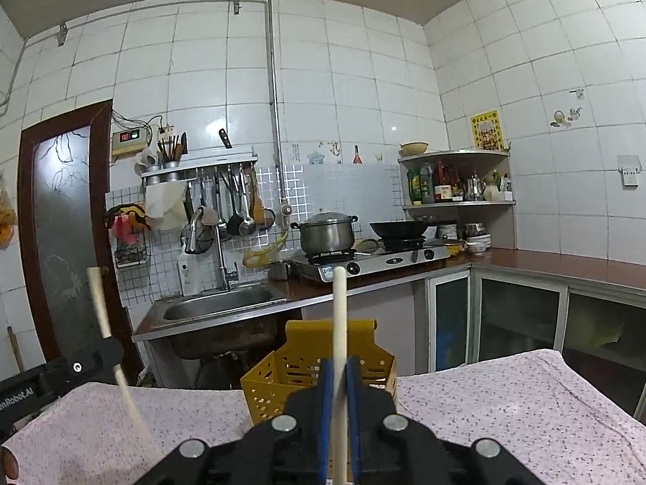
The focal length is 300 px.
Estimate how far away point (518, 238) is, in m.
1.655
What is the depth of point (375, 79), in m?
1.665
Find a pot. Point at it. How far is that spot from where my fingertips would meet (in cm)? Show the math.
Where the fingertips would meet: pixel (339, 369), depth ≈ 12.9 cm
Pot: pixel (326, 231), depth ≈ 125.9 cm
Forward = object depth - fingertip depth = 125.9 - 12.9 = 113.0 cm
Right of the fingertips ≈ -4.4 cm
Down from the fingertips ≈ -27.1 cm
Distance = sqrt(forward^2 + right^2 + down^2) = sqrt(113.0^2 + (-4.4)^2 + (-27.1)^2) = 116.3 cm
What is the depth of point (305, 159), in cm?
155.5
